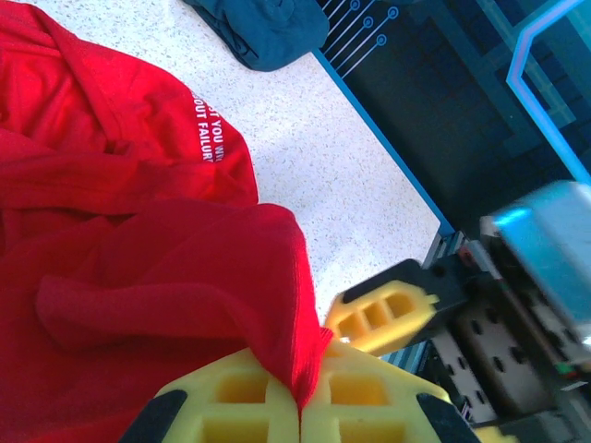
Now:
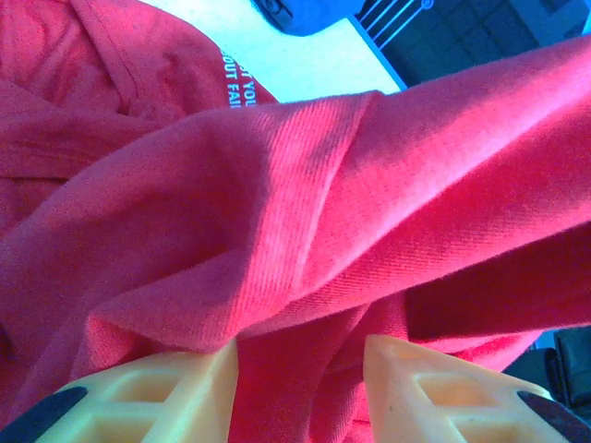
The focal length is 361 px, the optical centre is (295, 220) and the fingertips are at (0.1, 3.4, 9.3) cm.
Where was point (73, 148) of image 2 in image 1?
[70, 182]
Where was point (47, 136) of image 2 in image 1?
[48, 175]
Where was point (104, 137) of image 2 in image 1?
[96, 172]
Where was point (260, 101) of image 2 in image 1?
[226, 136]
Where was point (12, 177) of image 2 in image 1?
[19, 209]
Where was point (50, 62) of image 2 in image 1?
[48, 111]
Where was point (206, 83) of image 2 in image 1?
[179, 122]
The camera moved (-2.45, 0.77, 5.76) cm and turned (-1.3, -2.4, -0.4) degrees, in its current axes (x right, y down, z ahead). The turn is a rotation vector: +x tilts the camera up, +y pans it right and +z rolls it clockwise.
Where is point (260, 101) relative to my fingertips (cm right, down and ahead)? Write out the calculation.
Same point in image 1: (226, 136)
Lens distortion: small
Without the rotation = (226, 136) rotated by (1.3, 2.4, 0.4) degrees = (242, 128)
Shift in y = 128 - 101 = 27 px
Pixels from centre = 128 - 220 = -92 px
Depth = (focal length * move down - pixels from centre * move ahead) / shift = (361 * 0.77 - (-92) * 5.76) / 27 = (277.97 - (-529.92)) / 27 = 807.89 / 27 = 29.9 cm
Right of the camera = (x - centre x) * depth / focal length = (260 - 295) * 29.9 / 361 = -2.9 cm
Down from the camera = (y - centre y) * depth / focal length = (101 - 220) * 29.9 / 361 = -9.9 cm
From the fingertips = (right, down, depth) - fingertips = (-2.9, -9.9, 29.9) - (0.1, 3.4, 9.3) = (-3.0, -13.3, 20.6) cm
Between the fingers? no
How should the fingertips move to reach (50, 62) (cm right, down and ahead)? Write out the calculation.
Same point in image 1: (48, 111)
Lens distortion: small
Without the rotation = (48, 111) rotated by (1.3, 2.4, 0.4) degrees = (69, 103)
Shift in y = 103 - 62 = 41 px
Pixels from centre = 103 - 220 = -117 px
Depth = (focal length * move down - pixels from centre * move ahead) / shift = (361 * 0.77 - (-117) * 5.76) / 41 = (277.97 - (-673.92)) / 41 = 951.89 / 41 = 23.2 cm
Right of the camera ≈ -16.0 cm
Down from the camera ≈ -10.4 cm
From the fingertips = (right, down, depth) - fingertips = (-16.0, -10.4, 23.2) - (0.1, 3.4, 9.3) = (-16.1, -13.8, 13.9) cm
Between the fingers? no
